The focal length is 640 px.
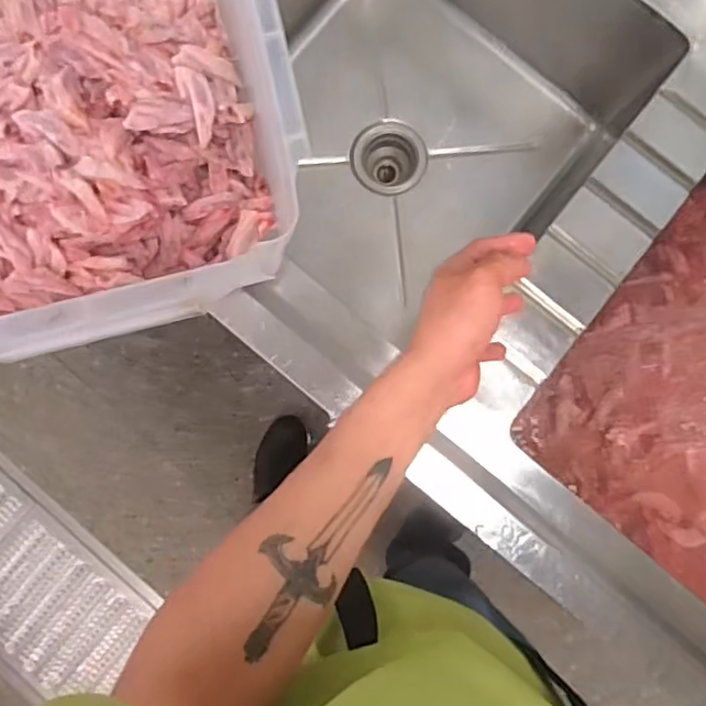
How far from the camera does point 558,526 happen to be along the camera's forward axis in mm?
687

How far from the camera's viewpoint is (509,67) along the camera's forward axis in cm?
93.8

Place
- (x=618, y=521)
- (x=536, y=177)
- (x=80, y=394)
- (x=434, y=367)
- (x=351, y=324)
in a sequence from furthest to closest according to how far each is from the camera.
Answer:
(x=80, y=394)
(x=536, y=177)
(x=618, y=521)
(x=351, y=324)
(x=434, y=367)

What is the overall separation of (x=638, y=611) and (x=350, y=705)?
48.5cm

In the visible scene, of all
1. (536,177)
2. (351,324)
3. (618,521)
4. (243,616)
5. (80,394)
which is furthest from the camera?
(80,394)

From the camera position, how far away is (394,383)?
0.410m

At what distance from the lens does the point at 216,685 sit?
33.9 cm

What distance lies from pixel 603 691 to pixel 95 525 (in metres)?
1.117

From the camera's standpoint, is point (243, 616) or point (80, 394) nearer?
point (243, 616)

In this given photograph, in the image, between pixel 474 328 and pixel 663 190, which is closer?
pixel 474 328

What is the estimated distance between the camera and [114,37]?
54.5 cm

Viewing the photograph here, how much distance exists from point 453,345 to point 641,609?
441 millimetres

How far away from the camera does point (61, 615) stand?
4.515 feet

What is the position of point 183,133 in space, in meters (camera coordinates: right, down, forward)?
(-0.161, -0.208, 0.589)

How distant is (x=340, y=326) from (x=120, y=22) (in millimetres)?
356

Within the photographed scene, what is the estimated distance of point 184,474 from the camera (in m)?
1.382

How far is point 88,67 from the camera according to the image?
0.547 metres

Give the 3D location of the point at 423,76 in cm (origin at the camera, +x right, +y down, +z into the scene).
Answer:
(11.7, -47.2, 107.5)

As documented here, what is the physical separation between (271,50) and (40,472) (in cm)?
119.5

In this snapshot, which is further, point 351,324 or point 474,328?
point 351,324

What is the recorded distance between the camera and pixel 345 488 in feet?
1.300

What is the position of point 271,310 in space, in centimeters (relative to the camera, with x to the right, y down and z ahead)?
(-8.9, -4.7, 67.5)

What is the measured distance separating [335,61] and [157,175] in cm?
59.0
